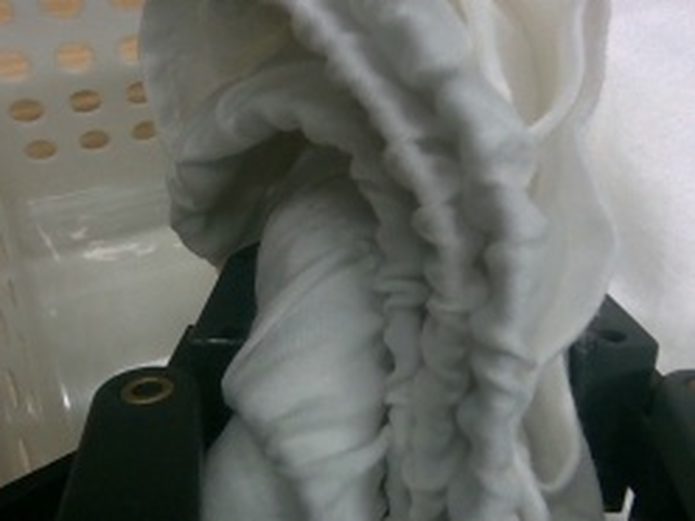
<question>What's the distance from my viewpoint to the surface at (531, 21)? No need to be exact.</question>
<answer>7 centimeters</answer>
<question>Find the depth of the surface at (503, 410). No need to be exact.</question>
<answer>6 centimeters</answer>
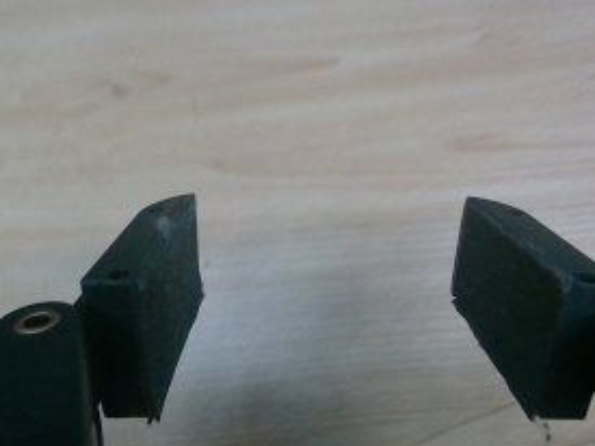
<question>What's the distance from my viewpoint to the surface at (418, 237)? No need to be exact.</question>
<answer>16 centimeters</answer>
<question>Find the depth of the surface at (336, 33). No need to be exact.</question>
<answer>21 centimeters</answer>
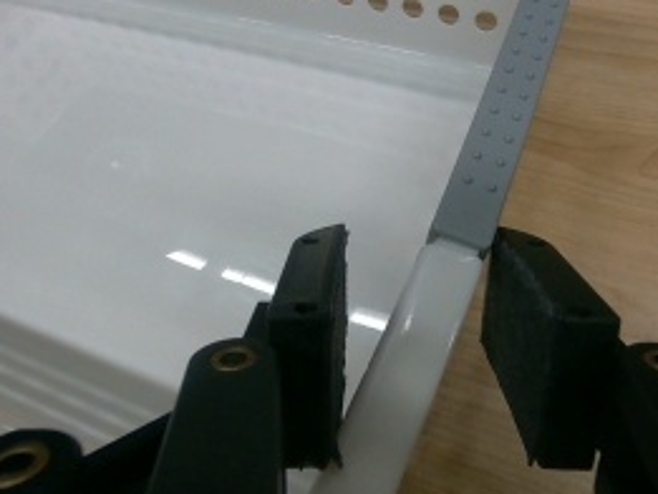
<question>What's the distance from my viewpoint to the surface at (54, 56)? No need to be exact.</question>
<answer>26 centimeters</answer>
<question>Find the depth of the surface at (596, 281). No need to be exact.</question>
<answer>17 centimeters</answer>
